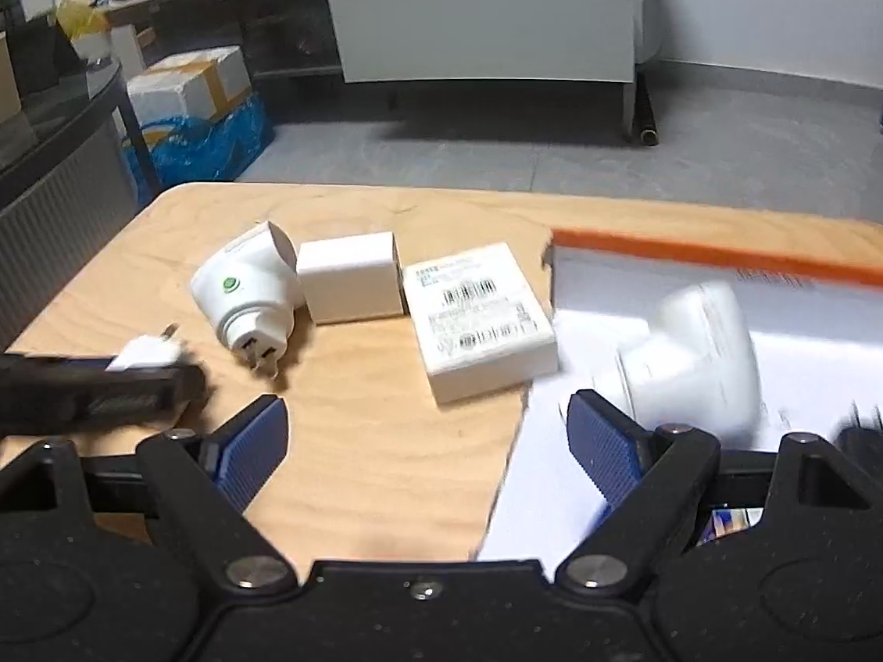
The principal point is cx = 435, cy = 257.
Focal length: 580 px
(1) Report x, y, z in centimetres for the white plug adapter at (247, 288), relative to the camera, with axes x right, y down, z forward.
Solution: (-9.0, 1.1, 27.8)
